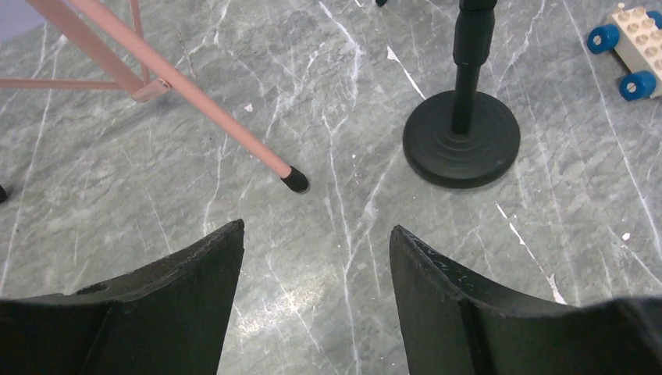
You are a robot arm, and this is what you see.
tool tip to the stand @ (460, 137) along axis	6.6 in
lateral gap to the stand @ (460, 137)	Right by 5.2 in
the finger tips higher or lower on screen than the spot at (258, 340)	Higher
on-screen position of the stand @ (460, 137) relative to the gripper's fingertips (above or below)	Above
